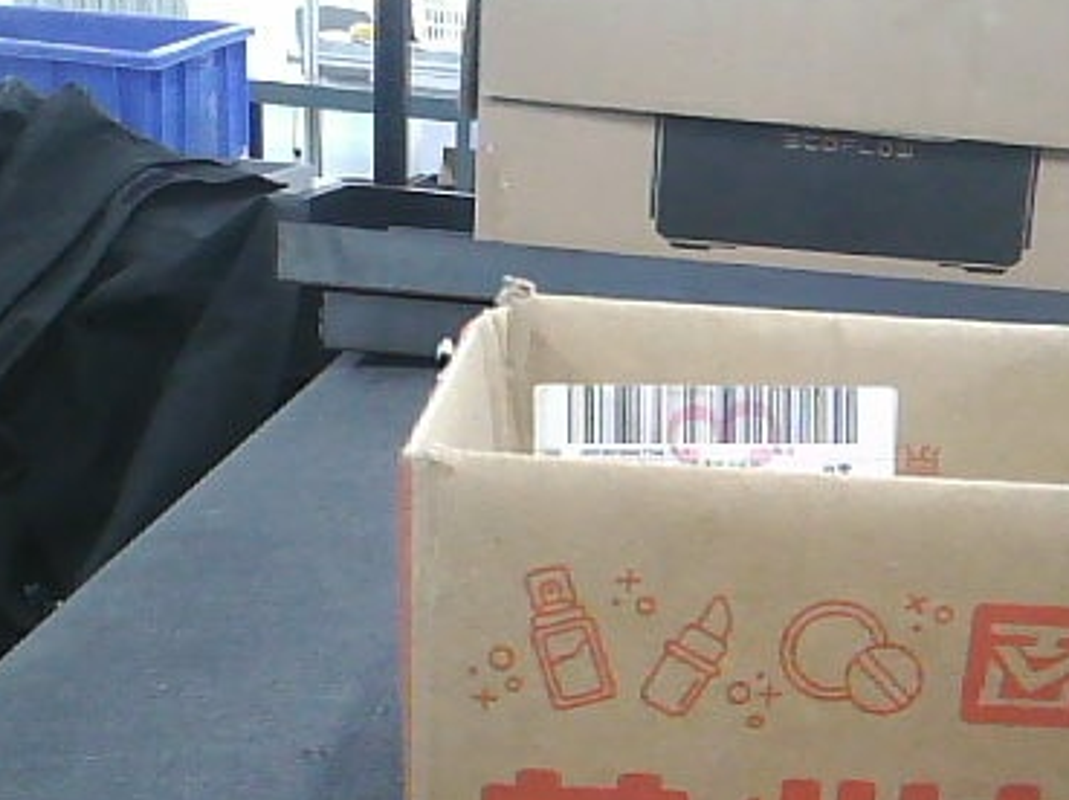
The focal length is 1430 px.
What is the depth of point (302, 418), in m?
0.814
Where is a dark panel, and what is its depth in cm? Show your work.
Pixel: (844, 195)
Opposite edges: (656, 178), (1031, 210)
Size in the image = √((1031 - 656)² + (210 - 178)²) = 376 px
Real size ≈ 23.4 cm
Depth = focal length · real size / size in the image = 1430 · 23.4 / 376 = 89.0 cm
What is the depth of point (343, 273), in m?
0.888
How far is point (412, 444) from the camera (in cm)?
24.6
